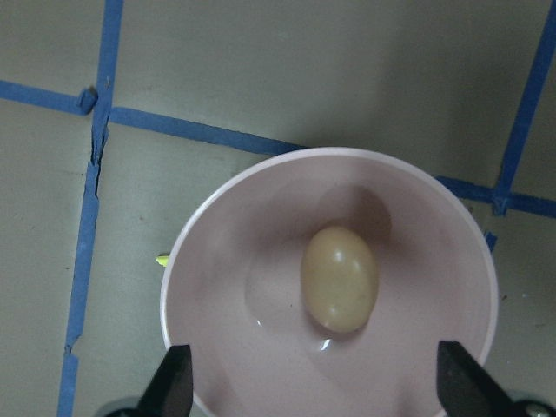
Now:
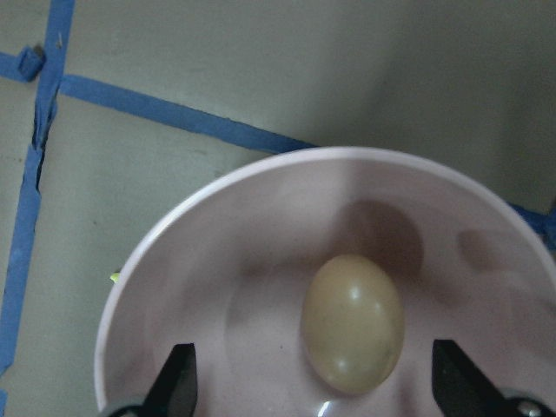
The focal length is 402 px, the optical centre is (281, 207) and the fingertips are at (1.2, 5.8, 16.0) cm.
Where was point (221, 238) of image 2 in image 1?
[239, 221]
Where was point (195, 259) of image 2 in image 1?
[221, 240]
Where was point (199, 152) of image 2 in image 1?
[218, 158]
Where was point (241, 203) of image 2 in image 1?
[251, 195]
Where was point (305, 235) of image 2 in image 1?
[301, 215]
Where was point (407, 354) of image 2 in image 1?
[382, 300]
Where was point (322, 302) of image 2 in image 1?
[315, 266]
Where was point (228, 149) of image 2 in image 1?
[240, 155]
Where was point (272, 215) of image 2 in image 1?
[275, 201]
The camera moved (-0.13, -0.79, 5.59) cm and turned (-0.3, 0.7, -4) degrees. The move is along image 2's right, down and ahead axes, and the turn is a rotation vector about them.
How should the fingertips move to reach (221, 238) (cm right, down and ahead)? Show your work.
Match in image 1: (239, 221)
Lens distortion: small
Without the rotation = (239, 221) rotated by (0.3, -0.7, 4) degrees = (233, 216)
Shift in y = 216 − 238 = -22 px
Pixels from centre = 216 − 207 = 9 px
Depth = (focal length × move down − pixels from centre × move ahead) ÷ shift = (402 × (-0.79) − 9 × 5.59) ÷ (-22) = (-317.58 − 50.31) ÷ (-22) = -367.89 ÷ (-22) = 16.7 cm
Right of the camera = (x − centre x) × depth ÷ focal length = (221 − 281) × 16.7 ÷ 402 = -2.5 cm
Down from the camera = (y − centre y) × depth ÷ focal length = (238 − 207) × 16.7 ÷ 402 = 1.3 cm
From the fingertips = (right, down, depth) − fingertips = (-2.5, 1.3, 16.7) − (1.2, 5.8, 16.0) = (-3.7, -4.5, 0.7) cm
Between the fingers? no
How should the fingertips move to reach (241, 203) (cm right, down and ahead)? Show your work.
Match in image 1: (251, 195)
Lens distortion: small, but the point shifts too little to triangulate reliably
Estimated depth ≈ 15.9 cm
Right of the camera = (x − centre x) × depth ÷ focal length = (241 − 281) × 15.9 ÷ 402 = -1.6 cm
Down from the camera = (y − centre y) × depth ÷ focal length = (203 − 207) × 15.9 ÷ 402 = -0.2 cm
From the fingertips = (right, down, depth) − fingertips = (-1.6, -0.2, 15.9) − (1.2, 5.8, 16.0) = (-2.8, -6.0, -0.1) cm
Between the fingers? no
